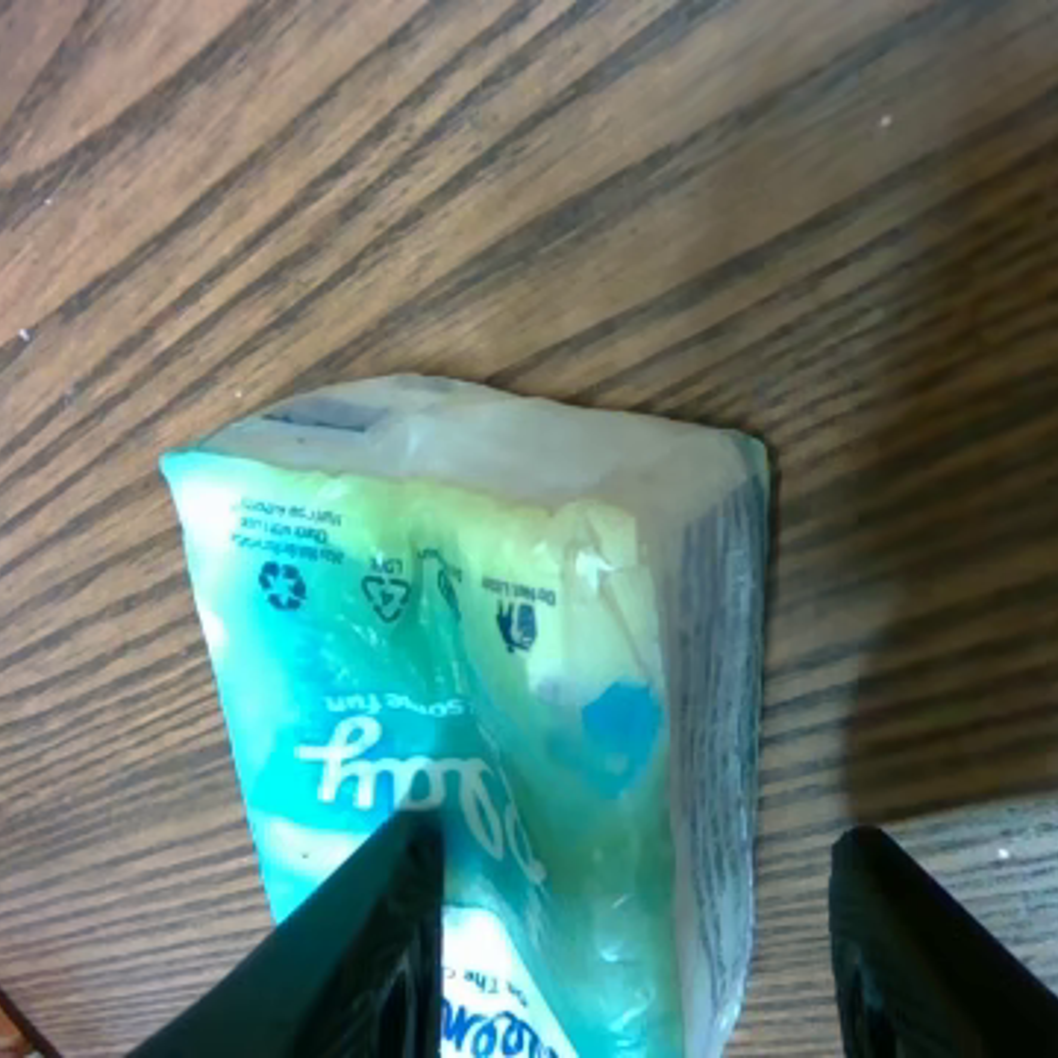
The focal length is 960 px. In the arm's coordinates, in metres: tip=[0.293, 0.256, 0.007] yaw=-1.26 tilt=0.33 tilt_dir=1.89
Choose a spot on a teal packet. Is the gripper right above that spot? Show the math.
Teal packet: at (480, 692)
Where the gripper would land: (659, 875)
Gap right in the picture ≈ -0.014 m
Gap up in the picture ≈ 0.023 m
Picture right, in the arm's axes = (cos(yaw), sin(yaw)) = (cos(-1.26), sin(-1.26)) = (0.306, -0.952)
Picture up, in the arm's axes = (-sin(yaw), cos(yaw)) = (0.952, 0.306)
Move = gap right * picture right + gap up * picture up = -0.014 * (0.306, -0.952) + 0.023 * (0.952, 0.306) = (0.018, 0.020) m
Goal = tip + move = (0.293, 0.256) + (0.018, 0.020) = (0.311, 0.276) m
Distance to move = sqrt(0.018^2 + 0.020^2) = 0.027 m
Lined up (within 0.02 m)? 0.027 >= 0.02, so no
